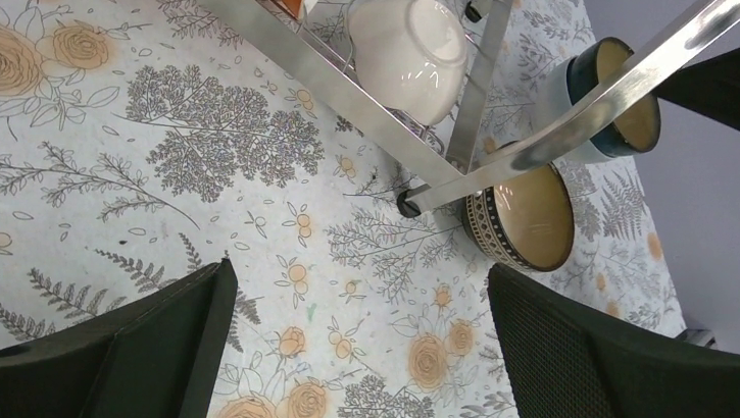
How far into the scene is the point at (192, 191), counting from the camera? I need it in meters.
0.262 m
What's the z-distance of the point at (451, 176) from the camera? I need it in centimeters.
30.2 cm
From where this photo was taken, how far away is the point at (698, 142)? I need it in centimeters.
64.8 cm
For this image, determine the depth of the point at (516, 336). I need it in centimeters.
12.0 cm
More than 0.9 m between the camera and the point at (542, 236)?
nope
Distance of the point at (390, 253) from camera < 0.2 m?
nope
